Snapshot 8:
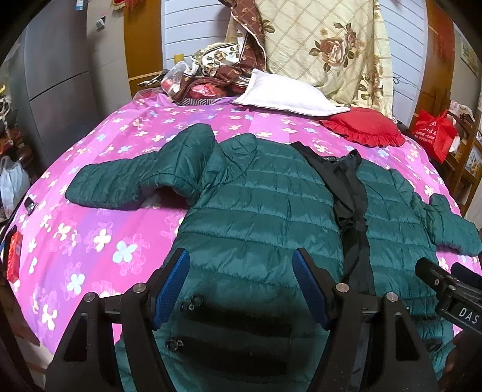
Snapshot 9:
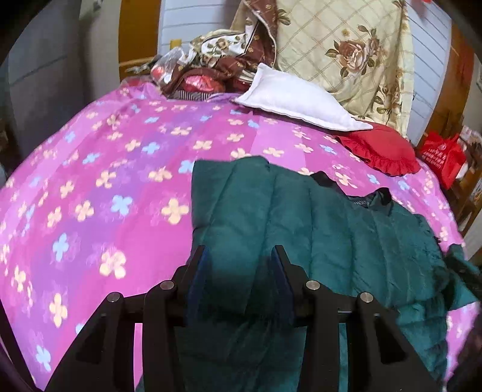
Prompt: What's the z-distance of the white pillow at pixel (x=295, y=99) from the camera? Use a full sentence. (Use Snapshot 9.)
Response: The range from the camera to the white pillow at pixel (x=295, y=99) is 48.3 cm.

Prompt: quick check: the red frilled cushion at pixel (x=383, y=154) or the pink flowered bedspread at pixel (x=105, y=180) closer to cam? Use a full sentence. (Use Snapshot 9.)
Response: Between the red frilled cushion at pixel (x=383, y=154) and the pink flowered bedspread at pixel (x=105, y=180), the one closer to the camera is the pink flowered bedspread.

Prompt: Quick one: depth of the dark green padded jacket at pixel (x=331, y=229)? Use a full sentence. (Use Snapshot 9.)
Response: The dark green padded jacket at pixel (x=331, y=229) sits 18.0 cm from the camera.

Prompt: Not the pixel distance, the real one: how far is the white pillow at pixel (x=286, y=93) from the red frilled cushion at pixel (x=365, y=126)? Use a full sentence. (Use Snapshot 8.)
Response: Going straight from the white pillow at pixel (x=286, y=93) to the red frilled cushion at pixel (x=365, y=126) covers 31.4 cm.

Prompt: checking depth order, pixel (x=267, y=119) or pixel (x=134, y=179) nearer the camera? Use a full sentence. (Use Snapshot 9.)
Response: Checking pixel (x=267, y=119) against pixel (x=134, y=179), the one with less depth is pixel (x=134, y=179).

